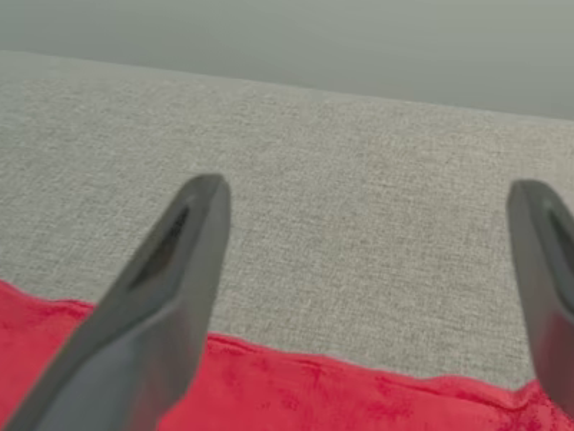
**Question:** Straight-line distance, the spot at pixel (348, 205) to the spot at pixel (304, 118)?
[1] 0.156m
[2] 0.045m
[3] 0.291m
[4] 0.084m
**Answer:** [4] 0.084m

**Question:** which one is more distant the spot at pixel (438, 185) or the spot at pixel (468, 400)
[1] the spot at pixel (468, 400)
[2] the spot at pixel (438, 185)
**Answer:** [2] the spot at pixel (438, 185)

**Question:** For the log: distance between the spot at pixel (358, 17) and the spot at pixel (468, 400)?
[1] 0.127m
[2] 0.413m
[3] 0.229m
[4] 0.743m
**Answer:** [2] 0.413m

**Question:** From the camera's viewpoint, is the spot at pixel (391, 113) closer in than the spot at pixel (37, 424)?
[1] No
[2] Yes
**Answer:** [1] No

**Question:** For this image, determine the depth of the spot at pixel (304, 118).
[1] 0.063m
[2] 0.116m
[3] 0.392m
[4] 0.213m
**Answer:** [3] 0.392m

